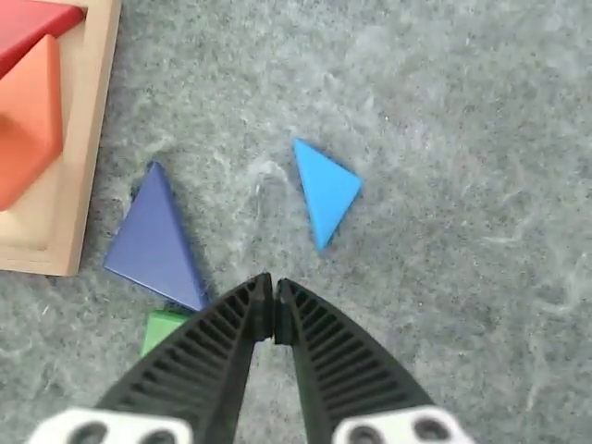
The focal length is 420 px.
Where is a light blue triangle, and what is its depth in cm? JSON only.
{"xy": [326, 190], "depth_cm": 17.5}
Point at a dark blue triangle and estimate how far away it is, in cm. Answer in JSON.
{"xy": [158, 240], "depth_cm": 17.0}
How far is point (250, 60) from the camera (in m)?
0.185
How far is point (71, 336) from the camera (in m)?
0.174
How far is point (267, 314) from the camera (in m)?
0.119
